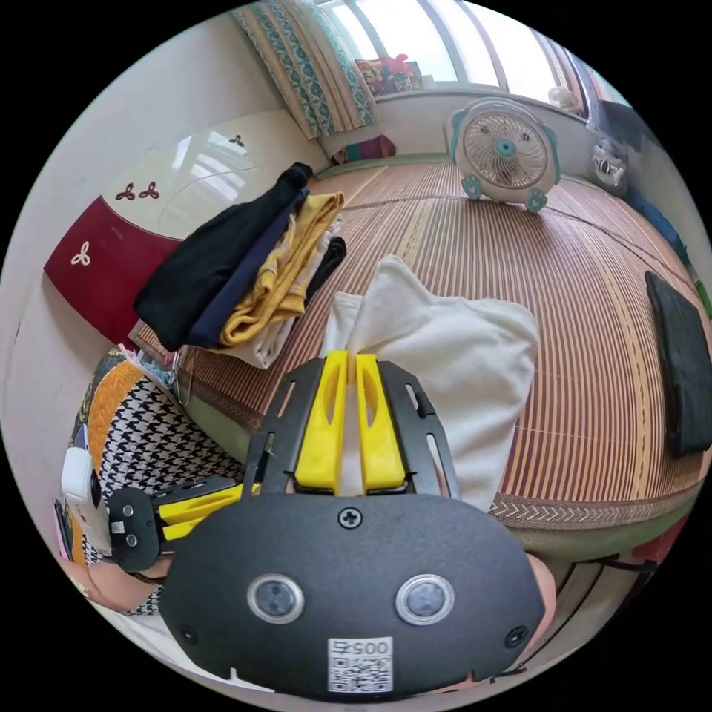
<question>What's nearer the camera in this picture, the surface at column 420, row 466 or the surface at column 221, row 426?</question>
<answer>surface at column 420, row 466</answer>
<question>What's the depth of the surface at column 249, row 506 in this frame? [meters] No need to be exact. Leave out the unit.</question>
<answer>0.04</answer>
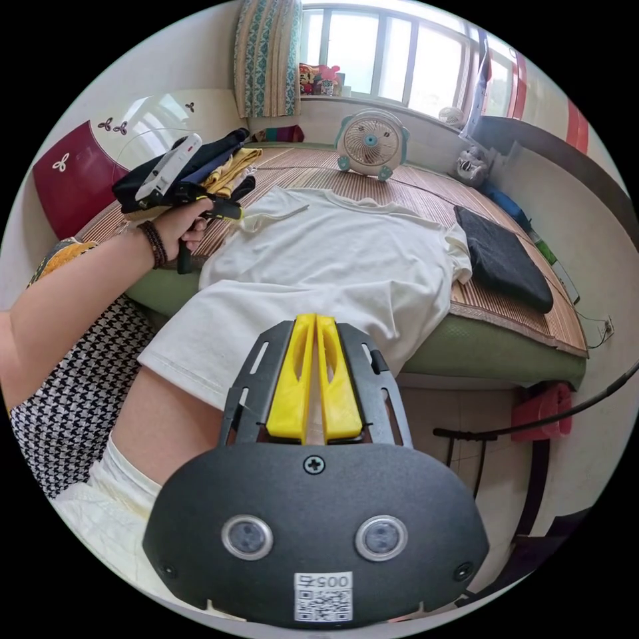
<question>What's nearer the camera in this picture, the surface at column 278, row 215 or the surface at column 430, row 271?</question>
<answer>surface at column 430, row 271</answer>
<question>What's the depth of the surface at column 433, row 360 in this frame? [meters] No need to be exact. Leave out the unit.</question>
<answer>0.31</answer>
